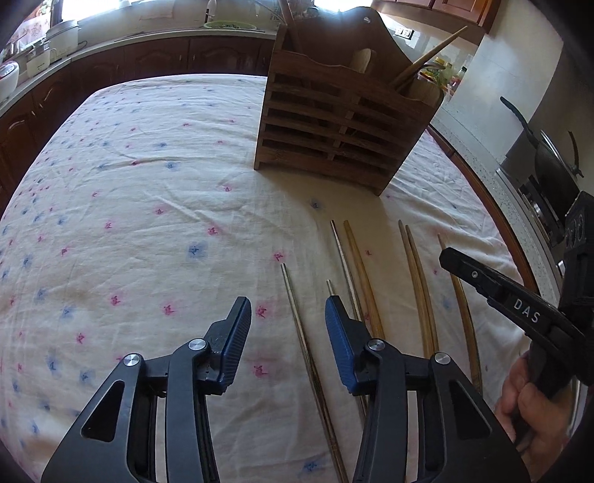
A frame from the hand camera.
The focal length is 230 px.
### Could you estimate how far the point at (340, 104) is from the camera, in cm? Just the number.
15.5

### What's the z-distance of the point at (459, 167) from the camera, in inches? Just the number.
15.8

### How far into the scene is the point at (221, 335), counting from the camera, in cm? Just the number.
8.4

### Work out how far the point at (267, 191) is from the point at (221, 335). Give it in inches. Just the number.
5.5

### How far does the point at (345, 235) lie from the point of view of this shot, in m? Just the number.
0.189

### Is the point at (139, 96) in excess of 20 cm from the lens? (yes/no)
yes

